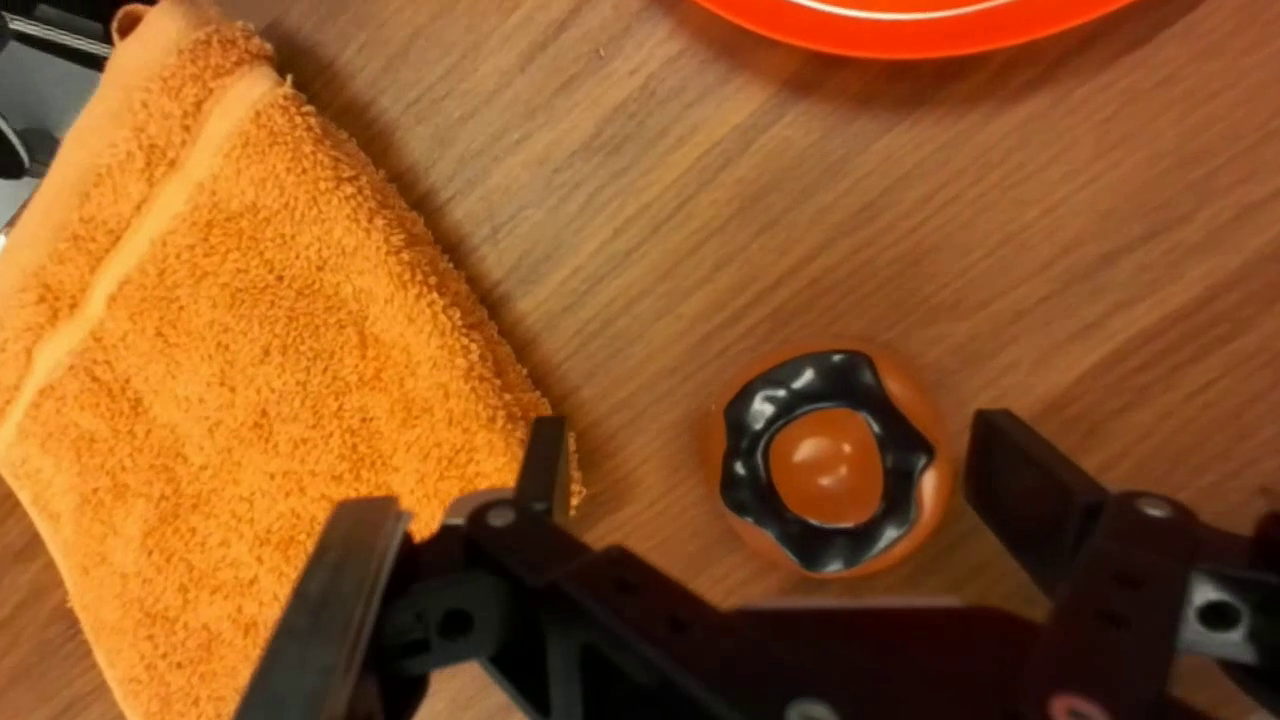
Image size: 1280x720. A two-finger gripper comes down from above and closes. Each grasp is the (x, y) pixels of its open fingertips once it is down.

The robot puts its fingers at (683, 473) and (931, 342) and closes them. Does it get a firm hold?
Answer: Yes

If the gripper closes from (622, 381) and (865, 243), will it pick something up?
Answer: No

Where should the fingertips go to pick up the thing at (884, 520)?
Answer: [[672, 465], [992, 442]]

